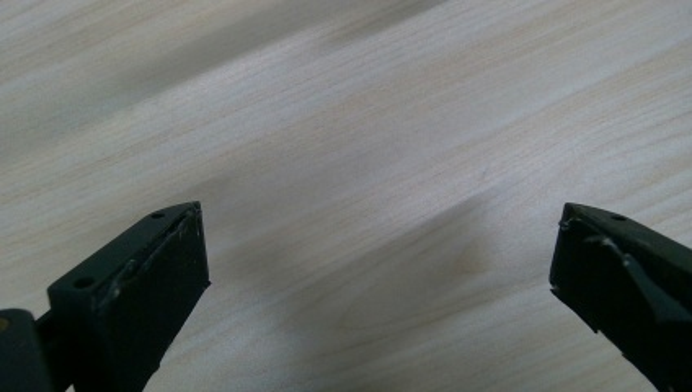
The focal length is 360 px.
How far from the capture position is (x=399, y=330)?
11.9cm

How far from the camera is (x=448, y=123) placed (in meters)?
0.12

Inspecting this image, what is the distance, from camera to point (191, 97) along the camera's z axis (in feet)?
0.39

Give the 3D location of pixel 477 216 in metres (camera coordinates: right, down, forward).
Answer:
(0.044, 0.007, 0.119)

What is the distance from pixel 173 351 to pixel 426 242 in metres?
0.09

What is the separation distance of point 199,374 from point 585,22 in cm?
17.7

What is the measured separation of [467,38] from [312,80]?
54 mm

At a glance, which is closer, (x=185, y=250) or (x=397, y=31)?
(x=185, y=250)

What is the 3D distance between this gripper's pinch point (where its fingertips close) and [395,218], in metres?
0.009

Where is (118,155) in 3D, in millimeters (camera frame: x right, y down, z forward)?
(-76, -13, 118)

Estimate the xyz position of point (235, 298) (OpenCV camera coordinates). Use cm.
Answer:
(-3.7, 3.4, 11.8)

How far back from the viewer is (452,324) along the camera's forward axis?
0.391 ft

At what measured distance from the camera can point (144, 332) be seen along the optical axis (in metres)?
0.07

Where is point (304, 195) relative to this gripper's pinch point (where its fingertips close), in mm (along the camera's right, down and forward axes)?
(-24, -8, 5)

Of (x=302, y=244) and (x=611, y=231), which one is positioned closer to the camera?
(x=611, y=231)

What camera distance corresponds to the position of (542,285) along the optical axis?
0.12 meters

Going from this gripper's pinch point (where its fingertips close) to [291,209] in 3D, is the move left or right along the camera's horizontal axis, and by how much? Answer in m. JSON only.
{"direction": "left", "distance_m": 0.028}

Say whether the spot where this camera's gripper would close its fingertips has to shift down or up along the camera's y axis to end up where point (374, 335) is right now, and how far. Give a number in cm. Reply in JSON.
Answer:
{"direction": "down", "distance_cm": 3.9}

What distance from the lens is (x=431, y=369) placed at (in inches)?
4.69

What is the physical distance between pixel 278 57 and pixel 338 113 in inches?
1.08

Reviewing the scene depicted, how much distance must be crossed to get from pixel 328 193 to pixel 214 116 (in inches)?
1.81

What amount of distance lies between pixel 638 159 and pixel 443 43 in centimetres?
7.8

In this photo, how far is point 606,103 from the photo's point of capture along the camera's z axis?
0.12 m

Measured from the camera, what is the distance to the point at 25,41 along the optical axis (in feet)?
0.39

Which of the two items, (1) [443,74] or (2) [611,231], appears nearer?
(2) [611,231]
